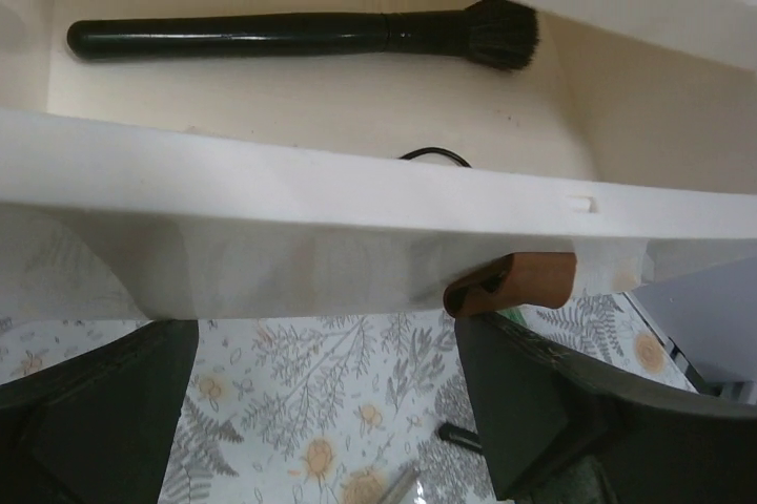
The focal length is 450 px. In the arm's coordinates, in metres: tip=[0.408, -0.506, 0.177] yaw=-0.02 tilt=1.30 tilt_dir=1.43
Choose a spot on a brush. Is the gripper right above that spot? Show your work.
Brush: pixel (266, 34)
Where the gripper would land: (328, 313)
Offset right in the image ≈ -0.033 m
Offset up in the image ≈ 0.093 m
Image right, in the arm's axes = (cos(yaw), sin(yaw)) = (cos(-0.02), sin(-0.02)) = (1.000, -0.020)
Image up, in the arm's axes = (-sin(yaw), cos(yaw)) = (0.020, 1.000)
Move = offset right * image right + offset up * image up = -0.033 * (1.000, -0.020) + 0.093 * (0.020, 1.000) = (-0.031, 0.094) m
New position = tip + move = (0.408, -0.506) + (-0.031, 0.094) = (0.377, -0.412) m
Length of the move = sqrt((-0.031)^2 + 0.094^2) = 0.099 m
Lined up (within 0.02 m)? 0.099 >= 0.02, so no
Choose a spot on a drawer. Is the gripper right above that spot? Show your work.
Drawer: pixel (256, 200)
Where the gripper would land: (328, 313)
Offset right in the image ≈ -0.042 m
Offset up in the image ≈ -0.003 m
Image right, in the arm's axes = (cos(yaw), sin(yaw)) = (cos(-0.02), sin(-0.02)) = (1.000, -0.020)
Image up, in the arm's axes = (-sin(yaw), cos(yaw)) = (0.020, 1.000)
Move = offset right * image right + offset up * image up = -0.042 * (1.000, -0.020) + (-0.003) * (0.020, 1.000) = (-0.042, -0.002) m
New position = tip + move = (0.408, -0.506) + (-0.042, -0.002) = (0.366, -0.508) m
Length of the move = sqrt((-0.042)^2 + (-0.002)^2) = 0.042 m
Lined up (within 0.02 m)? 0.042 >= 0.02, so no
